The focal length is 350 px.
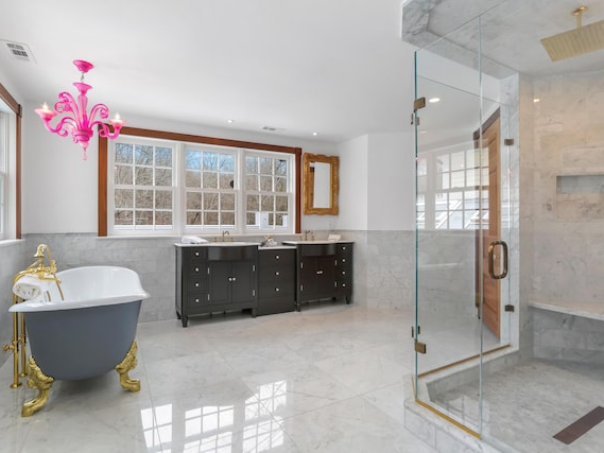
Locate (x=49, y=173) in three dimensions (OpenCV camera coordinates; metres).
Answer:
(-2.85, -0.60, 3.91)

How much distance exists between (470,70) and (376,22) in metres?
0.81

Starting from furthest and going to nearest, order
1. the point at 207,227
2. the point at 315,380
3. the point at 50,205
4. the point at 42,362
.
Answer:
the point at 207,227 > the point at 50,205 > the point at 315,380 > the point at 42,362

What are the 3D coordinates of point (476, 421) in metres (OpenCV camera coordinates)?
(0.93, 1.04, 1.86)

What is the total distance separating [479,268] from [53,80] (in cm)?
415

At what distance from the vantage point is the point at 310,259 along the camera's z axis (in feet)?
16.3

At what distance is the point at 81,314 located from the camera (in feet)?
7.22

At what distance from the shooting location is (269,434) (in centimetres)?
198

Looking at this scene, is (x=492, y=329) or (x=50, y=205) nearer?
(x=492, y=329)

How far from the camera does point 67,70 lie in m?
3.02

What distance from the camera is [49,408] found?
2.22m

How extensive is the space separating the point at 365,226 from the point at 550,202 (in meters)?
2.53

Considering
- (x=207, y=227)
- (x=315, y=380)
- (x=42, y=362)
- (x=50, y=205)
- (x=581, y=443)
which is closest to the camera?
(x=581, y=443)

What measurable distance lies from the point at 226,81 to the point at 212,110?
0.90 metres

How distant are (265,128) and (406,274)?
2877 millimetres

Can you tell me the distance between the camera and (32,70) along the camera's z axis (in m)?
3.03

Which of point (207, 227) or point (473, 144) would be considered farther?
point (207, 227)

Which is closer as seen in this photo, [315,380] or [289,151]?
[315,380]

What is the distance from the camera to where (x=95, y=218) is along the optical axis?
410 centimetres

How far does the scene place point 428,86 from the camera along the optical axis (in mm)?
2514

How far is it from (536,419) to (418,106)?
210cm

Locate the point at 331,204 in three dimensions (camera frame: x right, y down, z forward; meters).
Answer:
(0.49, -0.37, 5.69)

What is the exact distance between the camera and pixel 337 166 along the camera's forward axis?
573 cm
